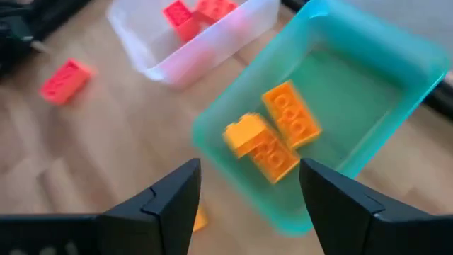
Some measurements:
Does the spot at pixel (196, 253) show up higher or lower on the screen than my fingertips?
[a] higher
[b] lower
b
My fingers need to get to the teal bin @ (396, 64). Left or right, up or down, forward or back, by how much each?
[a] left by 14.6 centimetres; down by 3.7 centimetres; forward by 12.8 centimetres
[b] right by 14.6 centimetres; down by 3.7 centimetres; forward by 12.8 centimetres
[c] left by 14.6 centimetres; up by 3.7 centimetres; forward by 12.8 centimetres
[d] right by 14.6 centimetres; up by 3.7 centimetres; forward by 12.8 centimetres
d
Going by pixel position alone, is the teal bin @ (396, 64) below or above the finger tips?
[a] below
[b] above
b
